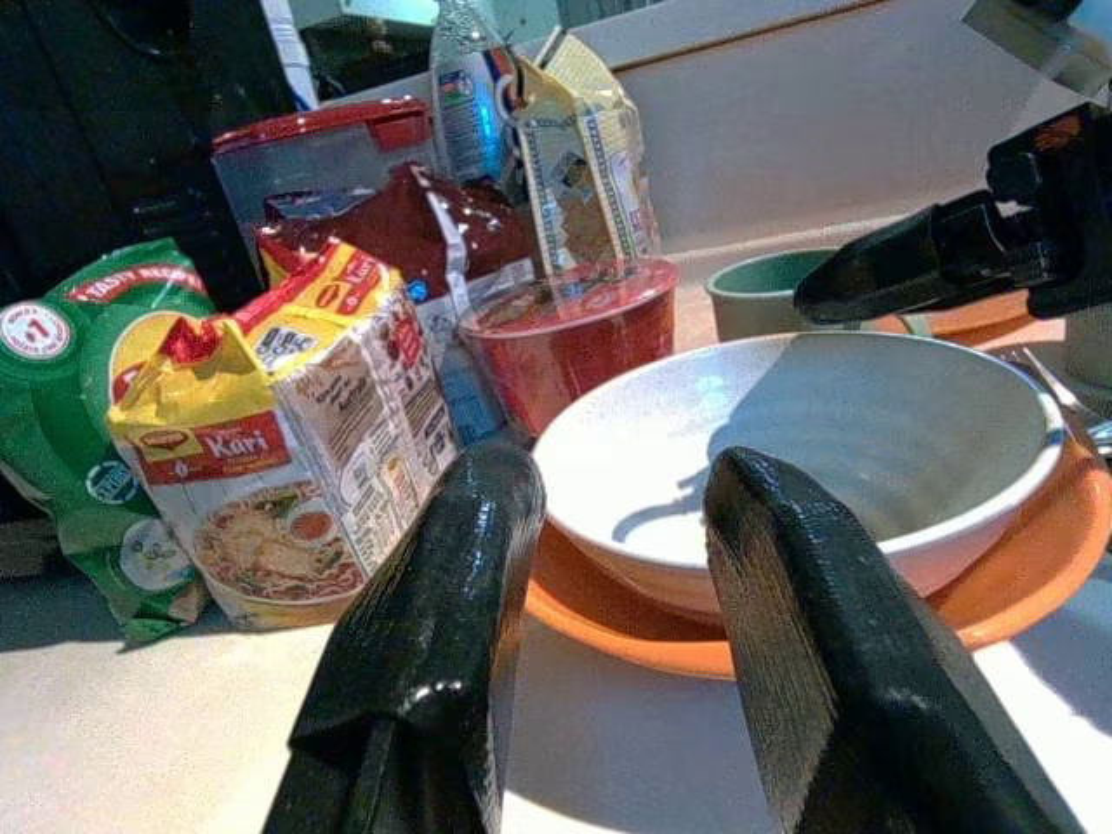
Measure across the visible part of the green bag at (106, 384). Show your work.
Actual size: about 17.3 cm
Edge pixels: (106, 256), (106, 603)
Size in the image = 603 - 256 = 347 px
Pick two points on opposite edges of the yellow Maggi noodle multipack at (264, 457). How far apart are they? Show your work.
Actual size: about 14.9 cm
Edge pixels: (156, 502), (439, 386)
Size in the image = sqrt((439 - 156)^2 + (502 - 386)^2) = 306 px
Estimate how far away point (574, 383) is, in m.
0.383
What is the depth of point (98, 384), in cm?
30.5
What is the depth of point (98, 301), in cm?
32.9
